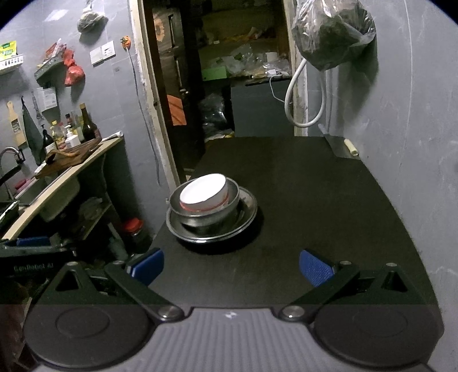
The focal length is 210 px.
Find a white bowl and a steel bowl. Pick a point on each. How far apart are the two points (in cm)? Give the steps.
White bowl: at (205, 194), depth ~ 33.7 cm
Steel bowl: at (189, 219), depth ~ 33.0 cm
Offset in the image plane ~ 4.6 cm
Depth offset = 33.7 - 33.0 = 0.7 cm
Straight-line distance = sqrt(offset in the image plane**2 + depth offset**2) = sqrt(4.6**2 + 0.7**2) = 4.7 cm
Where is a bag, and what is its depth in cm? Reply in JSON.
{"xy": [331, 31], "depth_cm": 32.8}
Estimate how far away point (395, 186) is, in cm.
34.5
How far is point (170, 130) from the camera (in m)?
1.110
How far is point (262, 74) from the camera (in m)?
1.246
